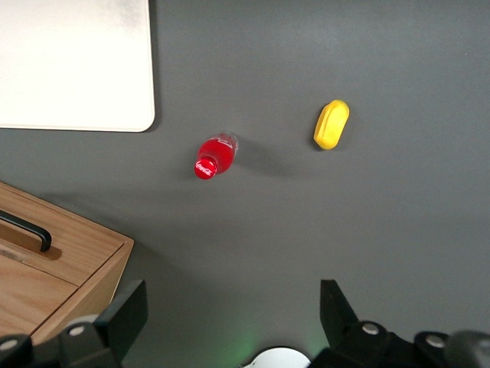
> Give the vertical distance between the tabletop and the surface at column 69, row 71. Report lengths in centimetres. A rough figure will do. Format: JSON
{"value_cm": 0}
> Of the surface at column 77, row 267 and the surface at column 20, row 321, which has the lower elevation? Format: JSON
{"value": "surface at column 77, row 267"}
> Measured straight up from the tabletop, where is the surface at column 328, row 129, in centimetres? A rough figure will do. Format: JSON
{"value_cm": 4}
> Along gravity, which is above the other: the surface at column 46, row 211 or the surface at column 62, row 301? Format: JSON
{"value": "surface at column 62, row 301"}
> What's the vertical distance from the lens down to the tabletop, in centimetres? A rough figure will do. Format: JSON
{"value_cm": 53}
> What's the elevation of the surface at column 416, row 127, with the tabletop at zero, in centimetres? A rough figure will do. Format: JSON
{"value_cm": 0}
